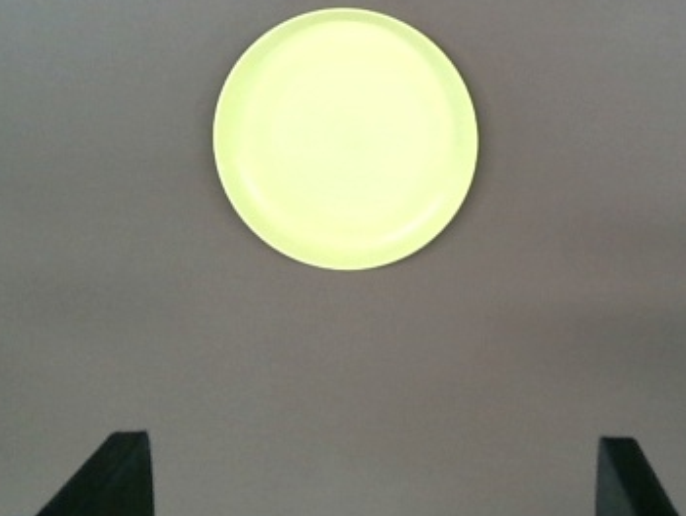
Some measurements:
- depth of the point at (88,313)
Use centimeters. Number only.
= 60.2
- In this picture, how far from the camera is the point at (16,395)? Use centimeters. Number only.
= 62.7
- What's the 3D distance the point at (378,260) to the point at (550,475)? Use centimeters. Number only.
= 22.5
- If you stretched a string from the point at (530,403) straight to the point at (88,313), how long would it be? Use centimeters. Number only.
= 34.3
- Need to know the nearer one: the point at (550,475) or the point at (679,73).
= point at (679,73)
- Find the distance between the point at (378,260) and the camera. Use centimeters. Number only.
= 55.5
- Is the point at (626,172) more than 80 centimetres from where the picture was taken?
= No
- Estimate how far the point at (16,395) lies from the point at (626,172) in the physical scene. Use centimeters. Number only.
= 49.4
